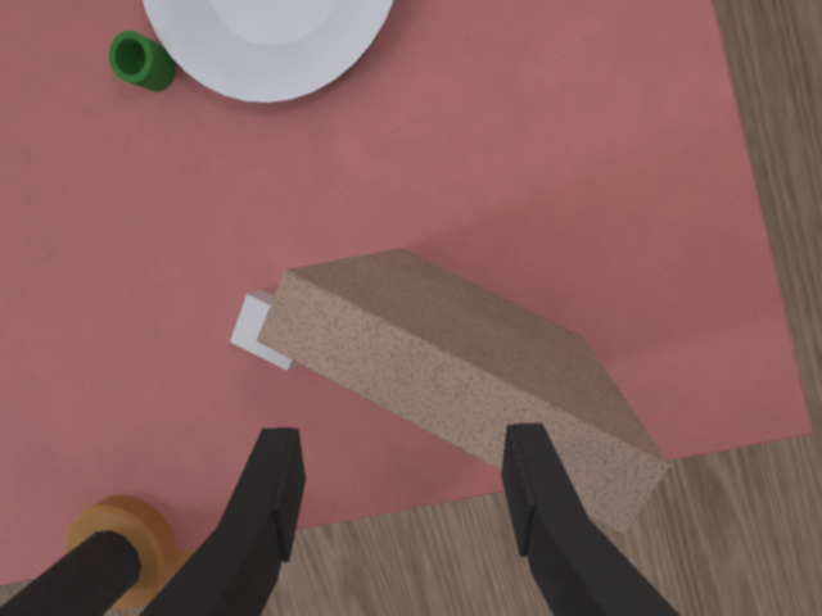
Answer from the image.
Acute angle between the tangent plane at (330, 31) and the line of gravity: 67 degrees
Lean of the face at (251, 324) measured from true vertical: 90 degrees
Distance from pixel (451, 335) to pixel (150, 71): 28.9 cm
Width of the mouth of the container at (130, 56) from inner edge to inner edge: 2.3 cm
